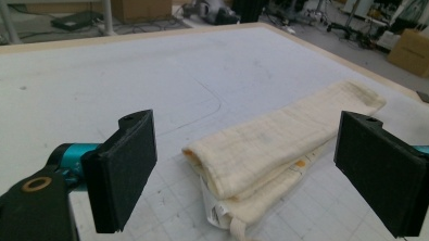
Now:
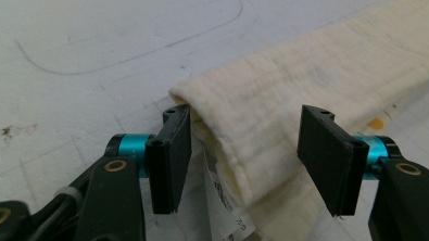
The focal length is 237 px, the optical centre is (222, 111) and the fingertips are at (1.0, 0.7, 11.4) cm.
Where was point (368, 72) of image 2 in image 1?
[292, 135]
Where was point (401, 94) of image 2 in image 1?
[310, 146]
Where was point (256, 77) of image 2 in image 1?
[227, 139]
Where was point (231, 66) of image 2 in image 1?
[214, 135]
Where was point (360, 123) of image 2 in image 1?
[288, 162]
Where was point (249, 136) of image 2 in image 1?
[223, 165]
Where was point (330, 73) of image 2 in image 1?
[270, 136]
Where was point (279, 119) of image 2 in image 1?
[241, 159]
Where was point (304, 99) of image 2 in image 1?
[254, 149]
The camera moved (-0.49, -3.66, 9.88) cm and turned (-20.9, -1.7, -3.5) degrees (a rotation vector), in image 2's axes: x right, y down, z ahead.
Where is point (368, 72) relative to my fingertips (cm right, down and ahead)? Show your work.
In image 1: (292, 135)
Lens distortion: small
Corrected for the turn = (292, 135) rotated by (20.9, 1.7, 3.5) degrees = (303, 52)
Parallax in x = 303 - 368 = -65 px
Pixels from centre = 303 - 222 = 81 px
Depth = (focal length * move right - pixels from centre * move ahead) / parallax = (237 * (-0.49) - 81 * 9.88) / (-65) = (-116.13 - 800.28) / (-65) = -916.41 / (-65) = 14.1 cm
Right of the camera = (x - centre x) * depth / focal length = (368 - 222) * 14.1 / 237 = 8.7 cm
Down from the camera = (y - centre y) * depth / focal length = (72 - 111) * 14.1 / 237 = -2.3 cm
From the fingertips = (right, down, depth) - fingertips = (8.7, -2.3, 14.1) - (1.0, 0.7, 11.4) = (7.7, -3.0, 2.7) cm
Between the fingers? no
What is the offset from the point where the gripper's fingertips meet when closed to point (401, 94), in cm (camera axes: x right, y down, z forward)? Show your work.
In image 1: (310, 146)
Lens distortion: small
Corrected for the turn = (310, 146) rotated by (20.9, 1.7, 3.5) degrees = (319, 64)
Parallax in x = 319 - 401 = -82 px
Pixels from centre = 319 - 222 = 97 px
Depth = (focal length * move right - pixels from centre * move ahead) / parallax = (237 * (-0.49) - 97 * 9.88) / (-82) = (-116.13 - 958.36) / (-82) = -1074.49 / (-82) = 13.1 cm
Right of the camera = (x - centre x) * depth / focal length = (401 - 222) * 13.1 / 237 = 9.9 cm
Down from the camera = (y - centre y) * depth / focal length = (94 - 111) * 13.1 / 237 = -0.9 cm
From the fingertips = (right, down, depth) - fingertips = (9.9, -0.9, 13.1) - (1.0, 0.7, 11.4) = (8.9, -1.6, 1.7) cm
Between the fingers? no
